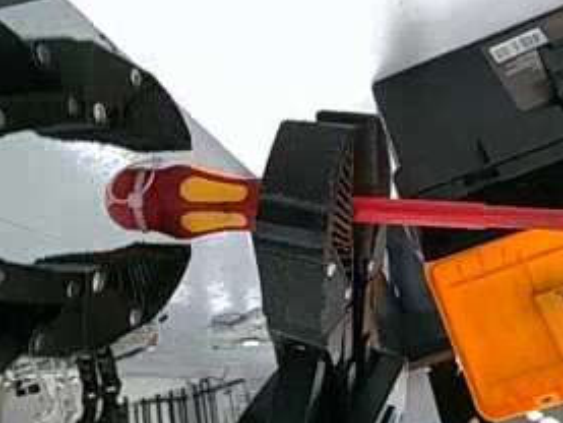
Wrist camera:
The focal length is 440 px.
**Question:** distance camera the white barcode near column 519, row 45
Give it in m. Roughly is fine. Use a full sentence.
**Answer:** The camera sees the white barcode near column 519, row 45 at a depth of 0.37m.

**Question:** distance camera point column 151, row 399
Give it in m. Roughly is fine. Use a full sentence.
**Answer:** The camera sees point column 151, row 399 at a depth of 5.22m.

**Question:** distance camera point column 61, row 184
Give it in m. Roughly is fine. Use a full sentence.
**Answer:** The camera sees point column 61, row 184 at a depth of 1.76m.

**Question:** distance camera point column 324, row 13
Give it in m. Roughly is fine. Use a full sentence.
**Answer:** The camera sees point column 324, row 13 at a depth of 0.34m.

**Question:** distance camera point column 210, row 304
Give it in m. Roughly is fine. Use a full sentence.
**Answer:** The camera sees point column 210, row 304 at a depth of 3.52m.

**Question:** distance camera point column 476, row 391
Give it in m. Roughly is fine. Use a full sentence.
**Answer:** The camera sees point column 476, row 391 at a depth of 0.45m.

